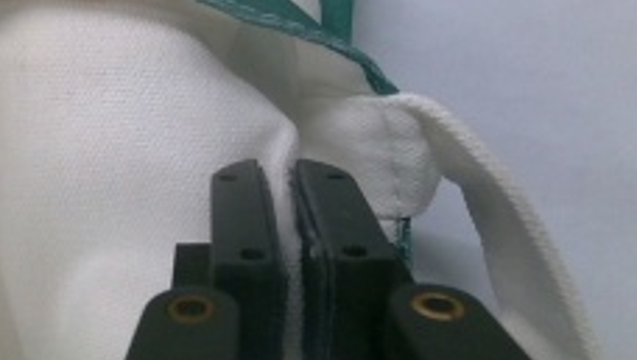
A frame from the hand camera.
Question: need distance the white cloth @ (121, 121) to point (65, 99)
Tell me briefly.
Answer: Somewhere around 10 millimeters.

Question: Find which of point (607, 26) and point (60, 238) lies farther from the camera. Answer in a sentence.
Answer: It would be point (607, 26).

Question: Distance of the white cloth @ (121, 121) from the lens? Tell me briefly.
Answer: 94 millimeters.

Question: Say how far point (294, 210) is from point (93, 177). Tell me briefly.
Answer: About 33 millimeters, straight-line.

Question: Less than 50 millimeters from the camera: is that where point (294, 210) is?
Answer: no

